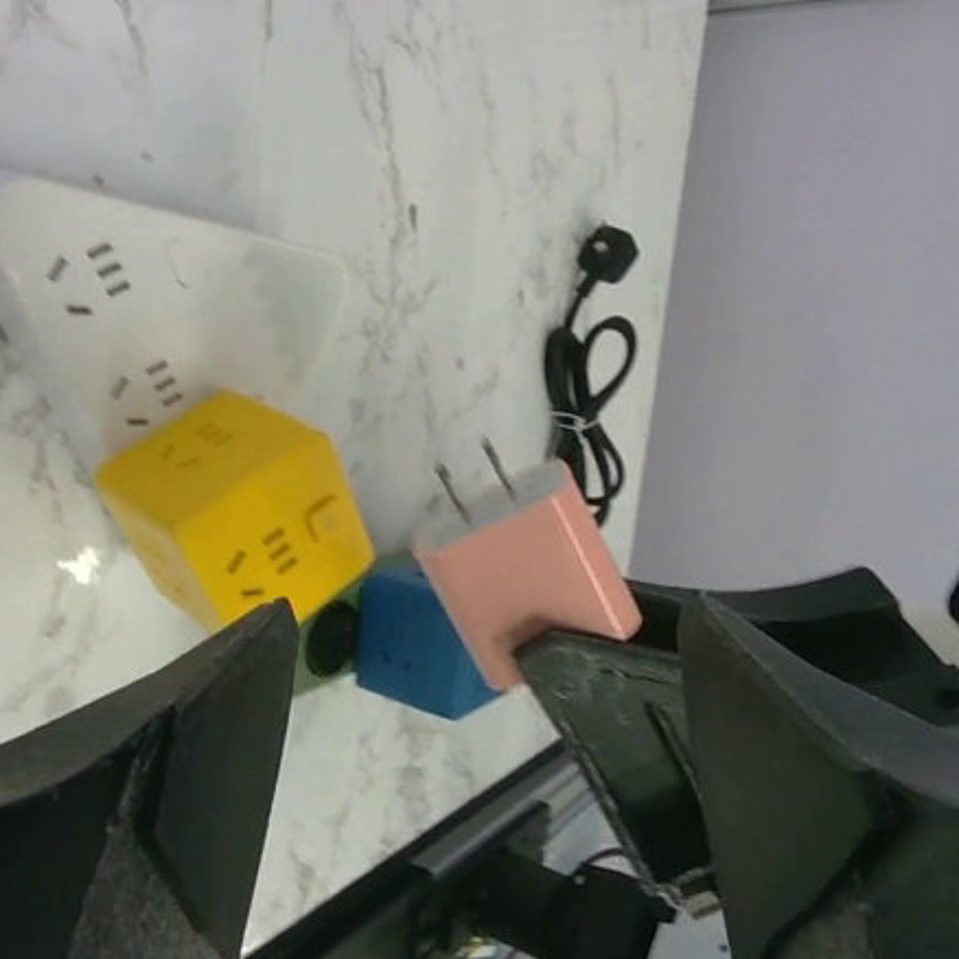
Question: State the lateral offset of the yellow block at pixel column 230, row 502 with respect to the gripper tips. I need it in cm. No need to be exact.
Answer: Left by 8cm.

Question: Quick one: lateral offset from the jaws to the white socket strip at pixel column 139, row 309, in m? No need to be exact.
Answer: Left by 0.11m.

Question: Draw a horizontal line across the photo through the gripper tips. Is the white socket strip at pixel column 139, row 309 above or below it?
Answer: Above.

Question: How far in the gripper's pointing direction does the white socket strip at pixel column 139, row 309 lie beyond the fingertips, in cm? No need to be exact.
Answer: 15cm.

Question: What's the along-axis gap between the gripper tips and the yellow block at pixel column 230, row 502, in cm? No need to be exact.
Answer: 9cm.

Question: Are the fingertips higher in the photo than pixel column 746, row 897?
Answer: Yes.

